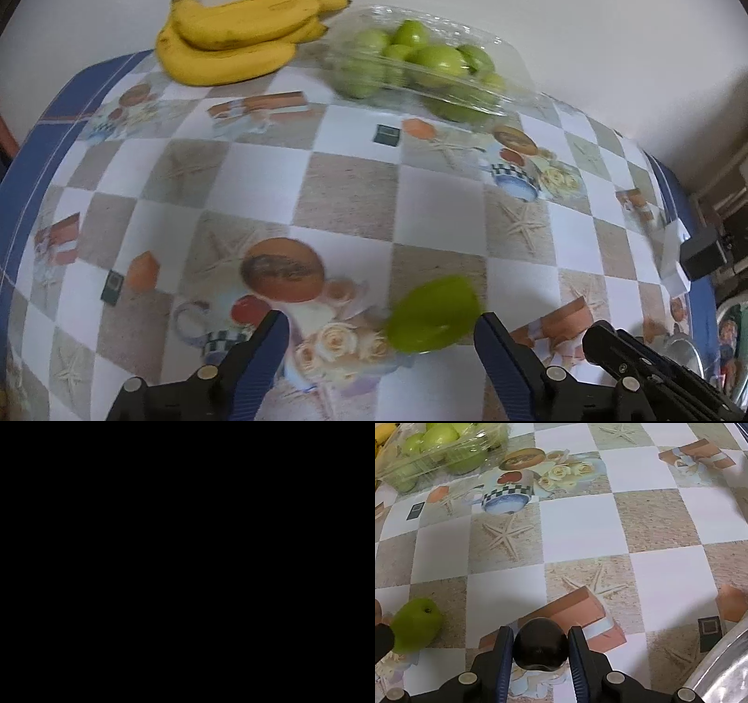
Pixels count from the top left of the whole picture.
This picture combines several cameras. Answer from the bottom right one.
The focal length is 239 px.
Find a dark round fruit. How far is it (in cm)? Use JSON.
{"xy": [541, 649], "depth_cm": 11.2}
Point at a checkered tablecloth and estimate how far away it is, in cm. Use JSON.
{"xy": [578, 522], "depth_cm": 19.2}
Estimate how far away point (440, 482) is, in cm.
26.1
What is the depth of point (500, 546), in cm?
19.9
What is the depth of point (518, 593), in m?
0.179
